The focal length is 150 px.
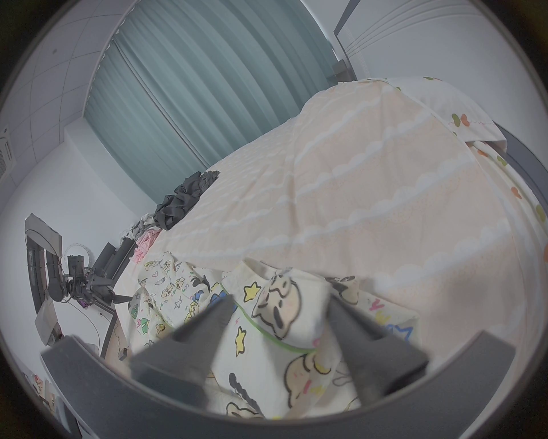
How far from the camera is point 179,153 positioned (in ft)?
5.174

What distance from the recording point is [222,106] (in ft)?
3.849

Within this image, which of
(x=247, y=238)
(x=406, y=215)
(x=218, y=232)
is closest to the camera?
(x=406, y=215)

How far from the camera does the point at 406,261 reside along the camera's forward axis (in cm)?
9.6

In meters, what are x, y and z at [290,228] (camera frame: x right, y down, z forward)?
(0.023, 0.012, 0.199)

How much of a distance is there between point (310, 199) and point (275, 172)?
0.605 feet

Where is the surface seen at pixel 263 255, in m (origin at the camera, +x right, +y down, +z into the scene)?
(-0.013, 0.048, 0.197)

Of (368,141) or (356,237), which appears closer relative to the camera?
(356,237)

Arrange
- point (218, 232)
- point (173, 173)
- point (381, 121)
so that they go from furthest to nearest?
point (173, 173) > point (218, 232) > point (381, 121)

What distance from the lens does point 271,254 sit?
0.191 m

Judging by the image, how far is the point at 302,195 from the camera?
0.712ft

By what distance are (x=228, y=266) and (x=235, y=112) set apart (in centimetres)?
151.4

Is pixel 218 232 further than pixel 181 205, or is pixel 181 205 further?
pixel 181 205

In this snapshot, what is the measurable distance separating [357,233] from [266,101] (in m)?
1.466

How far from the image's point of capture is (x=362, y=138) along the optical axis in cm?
16.9

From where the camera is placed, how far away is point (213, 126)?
1325 mm

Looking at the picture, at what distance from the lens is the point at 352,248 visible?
0.134m

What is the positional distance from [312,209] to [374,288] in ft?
0.390

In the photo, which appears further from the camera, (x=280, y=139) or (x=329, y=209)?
(x=280, y=139)

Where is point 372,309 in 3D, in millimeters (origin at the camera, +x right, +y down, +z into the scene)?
(75, 67, 88)

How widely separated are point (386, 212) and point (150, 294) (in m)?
0.452

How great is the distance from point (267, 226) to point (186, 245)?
11.54 inches

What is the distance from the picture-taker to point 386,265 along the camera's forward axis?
106mm
